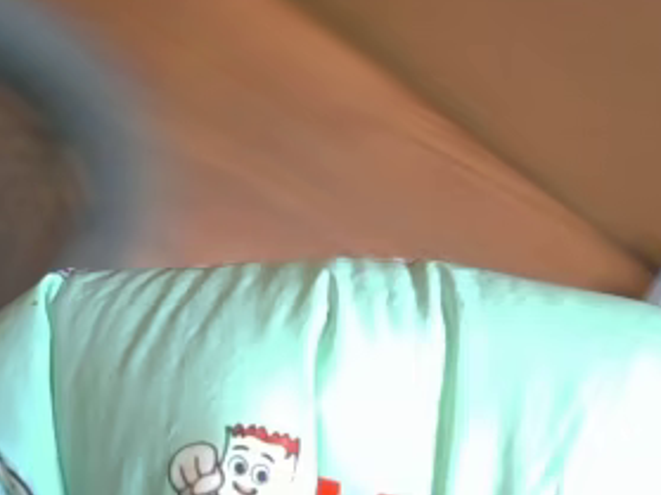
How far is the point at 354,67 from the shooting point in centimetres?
66.8

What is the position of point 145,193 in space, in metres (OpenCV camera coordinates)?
(-0.135, -0.039, 0.551)

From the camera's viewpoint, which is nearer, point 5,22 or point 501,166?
point 5,22

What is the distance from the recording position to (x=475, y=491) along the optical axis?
77 mm

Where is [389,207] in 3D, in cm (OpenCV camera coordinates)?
(4.7, -3.2, 64.5)

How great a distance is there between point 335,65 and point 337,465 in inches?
23.97

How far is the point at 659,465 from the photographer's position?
0.265 ft

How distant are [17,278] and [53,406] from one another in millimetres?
448

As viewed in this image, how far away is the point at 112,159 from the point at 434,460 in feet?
1.653

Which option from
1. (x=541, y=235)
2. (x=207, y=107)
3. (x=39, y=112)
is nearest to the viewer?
(x=39, y=112)

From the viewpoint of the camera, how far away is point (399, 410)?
80mm

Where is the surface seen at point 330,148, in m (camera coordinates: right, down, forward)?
(-0.002, -0.080, 0.634)

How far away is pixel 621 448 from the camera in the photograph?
80 millimetres

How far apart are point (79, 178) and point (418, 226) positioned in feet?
0.913

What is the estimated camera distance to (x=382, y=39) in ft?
2.251

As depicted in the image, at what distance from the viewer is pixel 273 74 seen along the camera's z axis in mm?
630

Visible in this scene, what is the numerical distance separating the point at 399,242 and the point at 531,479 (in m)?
0.563

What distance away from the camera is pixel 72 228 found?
1.704ft

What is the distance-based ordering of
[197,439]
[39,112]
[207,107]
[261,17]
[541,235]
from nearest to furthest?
[197,439], [39,112], [207,107], [261,17], [541,235]

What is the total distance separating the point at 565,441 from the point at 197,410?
0.037m

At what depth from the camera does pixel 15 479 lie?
0.253 feet

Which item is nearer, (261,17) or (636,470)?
(636,470)

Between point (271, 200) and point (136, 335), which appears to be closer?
point (136, 335)
